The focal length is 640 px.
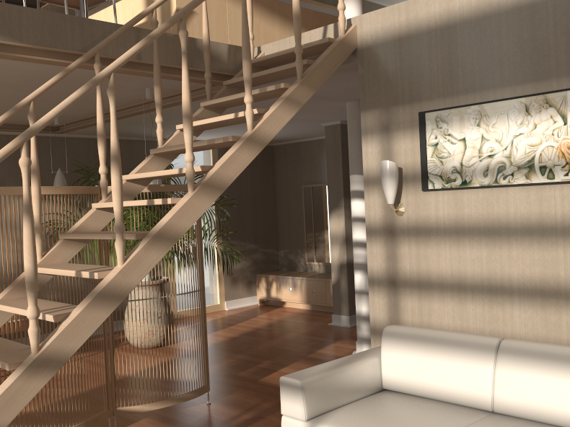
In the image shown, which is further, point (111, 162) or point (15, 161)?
point (15, 161)

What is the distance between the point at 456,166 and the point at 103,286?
6.84ft

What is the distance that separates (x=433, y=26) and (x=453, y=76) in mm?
343

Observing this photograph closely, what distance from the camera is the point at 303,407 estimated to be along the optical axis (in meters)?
3.20

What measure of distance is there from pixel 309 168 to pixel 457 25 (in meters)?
5.67

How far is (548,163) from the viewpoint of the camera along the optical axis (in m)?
3.33

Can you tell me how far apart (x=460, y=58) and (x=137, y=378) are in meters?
3.85

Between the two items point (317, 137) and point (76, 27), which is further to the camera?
point (317, 137)

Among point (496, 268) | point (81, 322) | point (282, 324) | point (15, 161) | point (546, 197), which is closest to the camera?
point (81, 322)

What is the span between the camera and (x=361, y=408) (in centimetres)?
327

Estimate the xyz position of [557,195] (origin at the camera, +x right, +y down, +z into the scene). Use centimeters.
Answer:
(144, -10, 331)

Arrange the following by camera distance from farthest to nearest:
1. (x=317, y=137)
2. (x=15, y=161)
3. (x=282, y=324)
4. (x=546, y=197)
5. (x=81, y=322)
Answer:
(x=317, y=137) > (x=282, y=324) > (x=15, y=161) > (x=546, y=197) > (x=81, y=322)

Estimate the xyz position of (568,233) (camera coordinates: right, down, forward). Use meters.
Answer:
(1.48, 0.10, 3.28)

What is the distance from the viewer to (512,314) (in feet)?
11.6

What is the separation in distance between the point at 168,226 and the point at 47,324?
4.86 metres

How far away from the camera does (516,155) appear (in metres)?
3.46

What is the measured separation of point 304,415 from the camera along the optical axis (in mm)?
3195

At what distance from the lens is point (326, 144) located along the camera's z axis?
7600mm

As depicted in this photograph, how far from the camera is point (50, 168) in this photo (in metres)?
7.50

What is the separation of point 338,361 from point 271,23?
4.13 meters

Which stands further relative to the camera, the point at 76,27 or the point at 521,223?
the point at 76,27

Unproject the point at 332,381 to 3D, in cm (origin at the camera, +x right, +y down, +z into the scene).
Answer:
(25, 88, 334)

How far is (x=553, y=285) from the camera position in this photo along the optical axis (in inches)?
132
